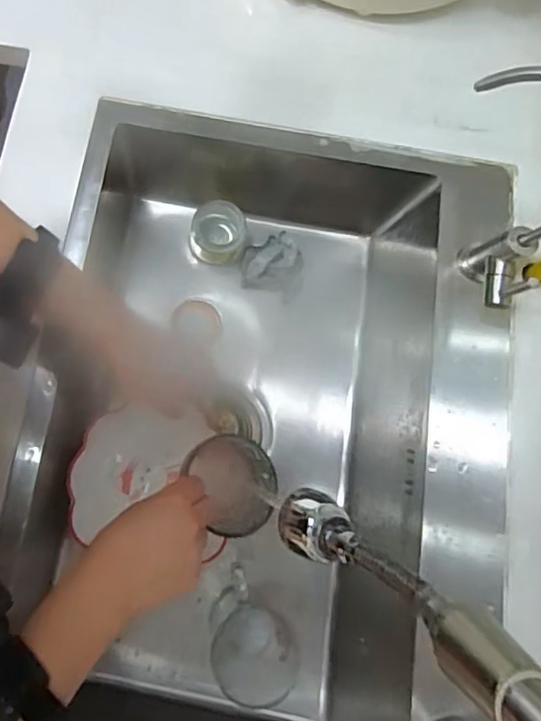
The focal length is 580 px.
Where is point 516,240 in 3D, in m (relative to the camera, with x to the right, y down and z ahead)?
(0.212, -0.114, 0.547)

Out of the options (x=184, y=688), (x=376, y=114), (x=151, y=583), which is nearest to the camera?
(x=151, y=583)

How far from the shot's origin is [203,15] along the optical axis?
0.612m

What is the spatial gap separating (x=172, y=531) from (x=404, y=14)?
0.595m

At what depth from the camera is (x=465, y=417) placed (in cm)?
67.4

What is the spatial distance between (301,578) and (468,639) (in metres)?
0.472

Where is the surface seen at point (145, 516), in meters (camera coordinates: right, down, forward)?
(-0.097, 0.111, 0.449)

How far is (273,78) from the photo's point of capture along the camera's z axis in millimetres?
632

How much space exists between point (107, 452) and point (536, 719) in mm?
512

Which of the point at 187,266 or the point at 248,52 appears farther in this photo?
the point at 187,266

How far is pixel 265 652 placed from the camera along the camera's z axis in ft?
2.430

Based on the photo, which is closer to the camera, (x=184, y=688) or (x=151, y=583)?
(x=151, y=583)

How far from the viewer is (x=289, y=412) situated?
2.718 feet

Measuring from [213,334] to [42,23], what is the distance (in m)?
0.436

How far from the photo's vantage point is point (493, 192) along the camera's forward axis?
66.1 cm

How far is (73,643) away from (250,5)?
64.7 centimetres

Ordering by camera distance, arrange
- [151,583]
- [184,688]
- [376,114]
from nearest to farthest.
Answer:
1. [151,583]
2. [376,114]
3. [184,688]

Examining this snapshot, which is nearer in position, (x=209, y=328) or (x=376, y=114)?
(x=376, y=114)

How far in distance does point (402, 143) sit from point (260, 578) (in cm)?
51.4

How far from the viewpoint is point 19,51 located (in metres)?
0.558

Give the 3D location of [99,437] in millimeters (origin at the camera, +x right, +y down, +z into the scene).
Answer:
(-202, 84, 670)

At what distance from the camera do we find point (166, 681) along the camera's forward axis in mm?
723

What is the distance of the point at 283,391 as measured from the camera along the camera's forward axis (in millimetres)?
837
